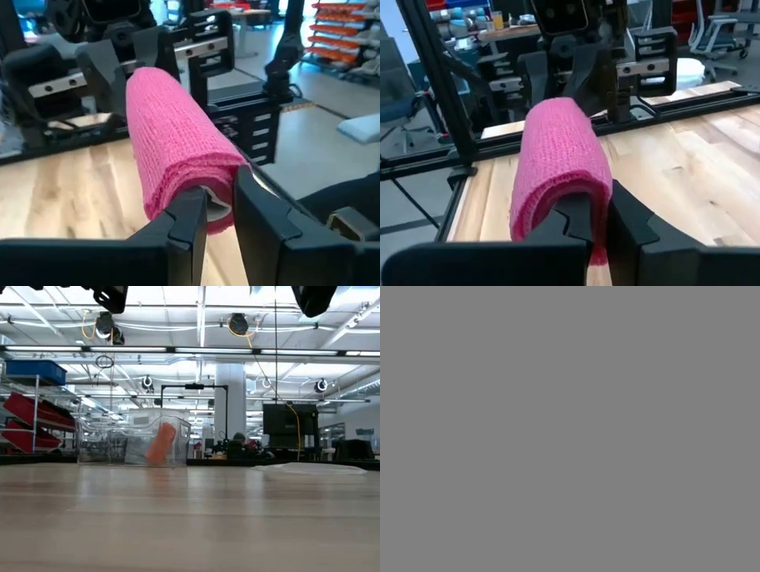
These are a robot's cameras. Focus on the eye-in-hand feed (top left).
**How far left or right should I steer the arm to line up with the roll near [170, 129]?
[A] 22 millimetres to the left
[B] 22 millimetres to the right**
A

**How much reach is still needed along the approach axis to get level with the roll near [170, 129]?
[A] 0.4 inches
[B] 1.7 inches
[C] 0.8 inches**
C

